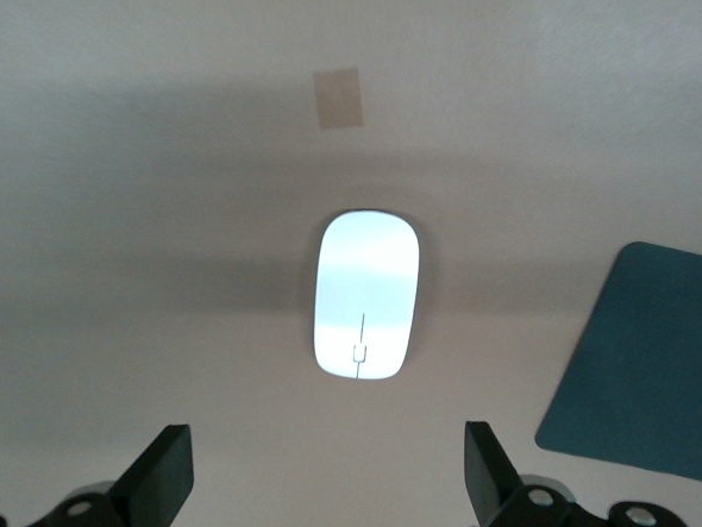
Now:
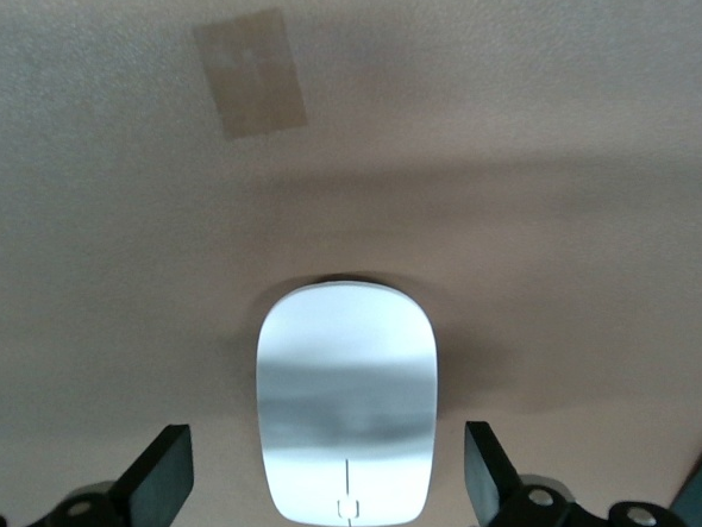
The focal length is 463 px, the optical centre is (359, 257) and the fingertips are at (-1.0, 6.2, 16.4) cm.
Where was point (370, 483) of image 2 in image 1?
[372, 340]
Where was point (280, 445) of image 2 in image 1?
[324, 314]
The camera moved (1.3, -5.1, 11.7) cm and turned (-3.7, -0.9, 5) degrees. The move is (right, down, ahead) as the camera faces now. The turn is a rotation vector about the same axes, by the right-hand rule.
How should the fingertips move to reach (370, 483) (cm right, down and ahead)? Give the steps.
Same point in image 1: (372, 340)
Lens distortion: small
With the camera's turn undone = (372, 340) rotated by (3.7, 0.9, -5) degrees = (385, 308)
Disparity in y = 308 - 483 = -175 px
Pixels from centre = 308 - 257 = 51 px
Depth = (focal length · move down - pixels from centre · move ahead) / disparity = (463 · (-5.1) - 51 · 11.7) / (-175) = (-2361.3 - 596.7) / (-175) = -2958 / (-175) = 16.9 cm
Right of the camera = (x - centre x) · depth / focal length = (370 - 359) · 16.9 / 463 = 0.4 cm
Down from the camera = (y - centre y) · depth / focal length = (483 - 257) · 16.9 / 463 = 8.2 cm
Offset = (right, down, depth) - fingertips = (0.4, 8.2, 16.9) - (-1.0, 6.2, 16.4) = (1.4, 2.0, 0.5) cm
Is that point where the fingertips would close? no
